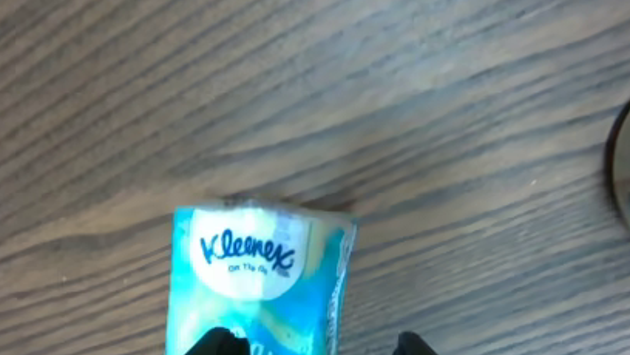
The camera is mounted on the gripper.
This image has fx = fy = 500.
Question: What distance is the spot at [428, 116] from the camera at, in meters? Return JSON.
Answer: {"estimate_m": 0.159}

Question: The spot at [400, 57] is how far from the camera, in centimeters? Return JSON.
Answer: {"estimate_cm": 15.9}

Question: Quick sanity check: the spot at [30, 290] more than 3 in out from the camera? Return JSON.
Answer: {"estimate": true}

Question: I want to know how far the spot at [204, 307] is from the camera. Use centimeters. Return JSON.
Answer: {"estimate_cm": 13.9}

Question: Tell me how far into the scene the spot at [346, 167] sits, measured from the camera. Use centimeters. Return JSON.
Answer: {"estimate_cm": 16.3}

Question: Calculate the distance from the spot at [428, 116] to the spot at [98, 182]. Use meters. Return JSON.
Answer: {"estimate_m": 0.115}

